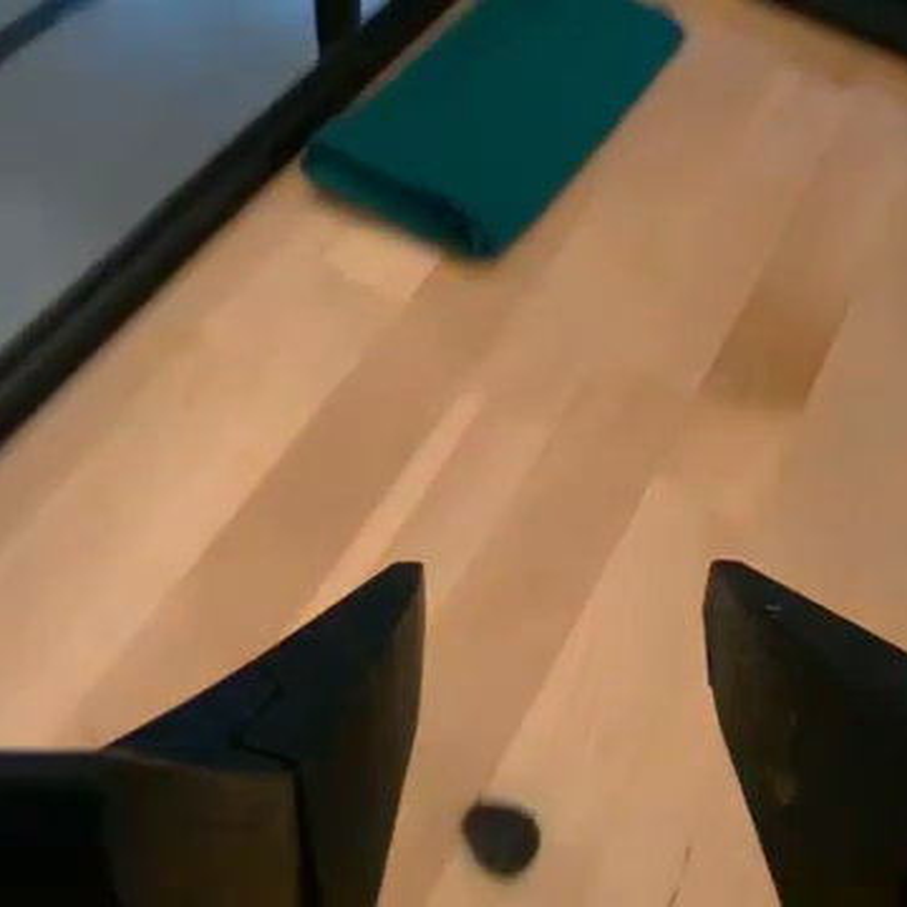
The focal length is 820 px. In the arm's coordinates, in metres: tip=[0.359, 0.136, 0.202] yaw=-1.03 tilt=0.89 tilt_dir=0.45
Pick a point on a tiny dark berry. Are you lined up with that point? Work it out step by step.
Tiny dark berry: at (500, 835)
Spot straight below the gripper: (457, 815)
Gap right in the image: about 0.016 m
Gap up in the image: about -0.006 m
Image right, in the arm's axes = (cos(yaw), sin(yaw)) = (cos(-1.03), sin(-1.03)) = (0.515, -0.857)
Image up, in the arm's axes = (-sin(yaw), cos(yaw)) = (0.857, 0.515)
Move = gap right * image right + gap up * image up = 0.016 * (0.515, -0.857) + (-0.006) * (0.857, 0.515) = (0.003, -0.017) m
Goal = tip + move = (0.359, 0.136) + (0.003, -0.017) = (0.362, 0.119) m
Distance to move = sqrt(0.003^2 + (-0.017)^2) = 0.017 m
Lined up (within 0.02 m)? 0.017 < 0.02, so yes
